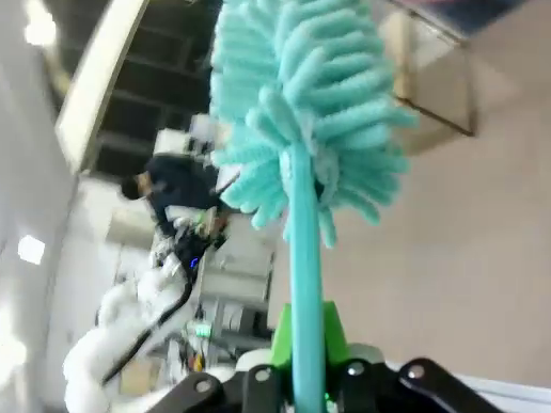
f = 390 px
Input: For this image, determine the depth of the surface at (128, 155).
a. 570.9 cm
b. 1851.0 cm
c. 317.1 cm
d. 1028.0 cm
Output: a
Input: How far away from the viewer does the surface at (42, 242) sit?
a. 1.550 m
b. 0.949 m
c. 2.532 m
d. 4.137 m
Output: d
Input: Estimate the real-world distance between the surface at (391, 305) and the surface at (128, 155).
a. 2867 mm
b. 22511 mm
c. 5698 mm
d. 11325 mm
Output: c
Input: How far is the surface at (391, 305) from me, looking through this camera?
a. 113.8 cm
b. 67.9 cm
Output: b
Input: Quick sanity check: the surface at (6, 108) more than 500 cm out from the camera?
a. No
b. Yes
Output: a
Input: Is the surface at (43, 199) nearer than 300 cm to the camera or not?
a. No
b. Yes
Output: a
